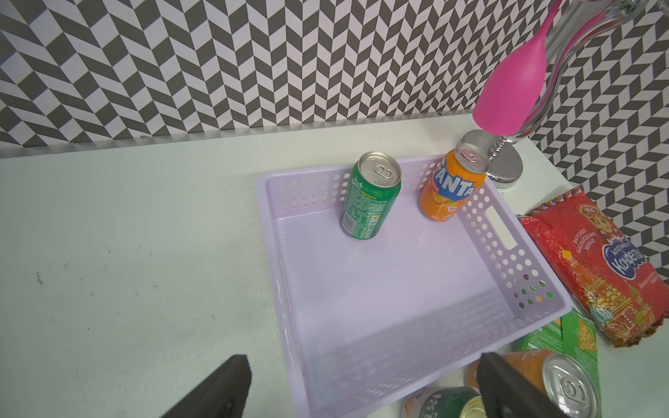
<question>Verify: pixel (587, 173) has smaller depth from the camera than pixel (139, 407). Answer yes or no.</question>
<answer>no</answer>
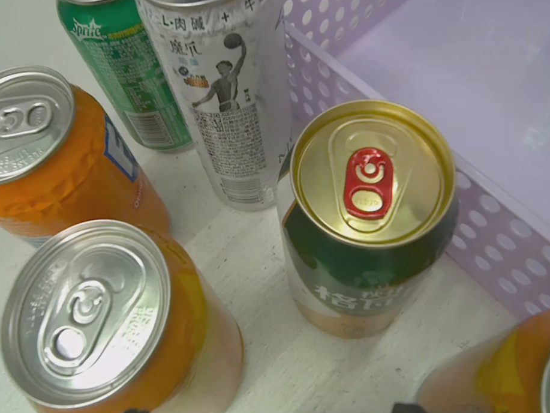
<question>Verify: pixel (484, 245) has smaller depth from the camera than pixel (378, 39). Answer yes or no.</question>
<answer>yes</answer>
